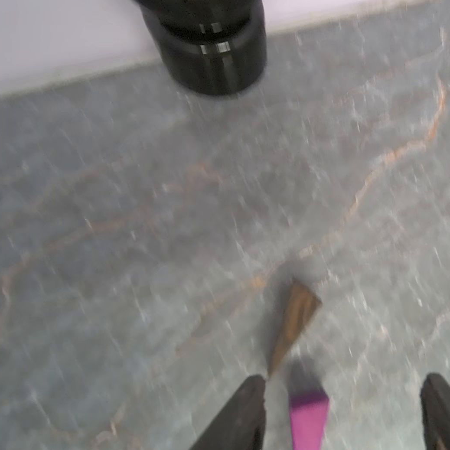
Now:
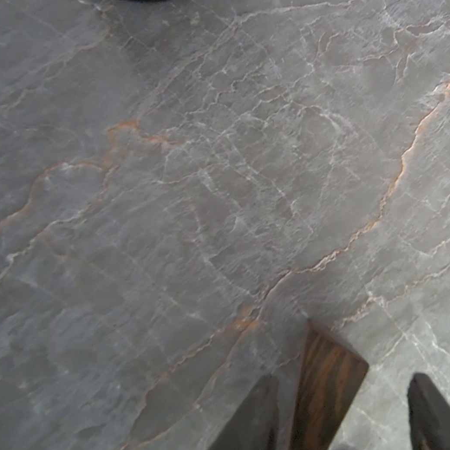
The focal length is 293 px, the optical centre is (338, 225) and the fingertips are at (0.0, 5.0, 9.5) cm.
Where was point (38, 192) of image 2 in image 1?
[149, 200]
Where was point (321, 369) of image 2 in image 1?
[297, 298]
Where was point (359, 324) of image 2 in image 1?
[321, 287]
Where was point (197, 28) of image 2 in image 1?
[242, 113]
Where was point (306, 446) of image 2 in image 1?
[286, 335]
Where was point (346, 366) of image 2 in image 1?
[310, 299]
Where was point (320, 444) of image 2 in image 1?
[293, 336]
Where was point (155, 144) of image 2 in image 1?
[214, 178]
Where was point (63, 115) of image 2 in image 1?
[165, 158]
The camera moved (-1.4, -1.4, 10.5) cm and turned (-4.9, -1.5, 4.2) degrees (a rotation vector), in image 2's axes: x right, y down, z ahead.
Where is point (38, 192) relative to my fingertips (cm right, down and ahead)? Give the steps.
In image 1: (149, 200)
Lens distortion: small
Without the rotation = (149, 200) rotated by (4.9, 1.5, -4.2) degrees = (156, 189)
Shift in x = 156 - 38 = 118 px
Pixels from centre = 156 - 338 = -182 px
Depth = (focal length * move right - pixels from centre * move ahead) / shift = (293 * (-1.4) - (-182) * 10.5) / 118 = (-410.2 - (-1911)) / 118 = 1500.8 / 118 = 12.7 cm
Right of the camera = (x - centre x) * depth / focal length = (38 - 338) * 12.7 / 293 = -13.0 cm
Down from the camera = (y - centre y) * depth / focal length = (192 - 225) * 12.7 / 293 = -1.4 cm
From the fingertips = (right, down, depth) - fingertips = (-13.0, -1.4, 12.7) - (0.0, 5.0, 9.5) = (-13.0, -6.4, 3.2) cm
Between the fingers? no
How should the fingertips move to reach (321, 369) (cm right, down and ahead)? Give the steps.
In image 1: (297, 298)
Lens distortion: small
Without the rotation = (297, 298) rotated by (4.9, 1.5, -4.2) degrees = (310, 274)
Shift in y = 274 - 369 = -95 px
Pixels from centre = 274 - 225 = 49 px
Depth = (focal length * move down - pixels from centre * move ahead) / shift = (293 * (-1.4) - 49 * 10.5) / (-95) = (-410.2 - 514.5) / (-95) = -924.7 / (-95) = 9.7 cm
Right of the camera ~ -0.6 cm
Down from the camera ~ 4.5 cm
From the fingertips = (right, down, depth) - fingertips = (-0.6, 4.5, 9.7) - (0.0, 5.0, 9.5) = (-0.6, -0.5, 0.2) cm
Between the fingers? yes
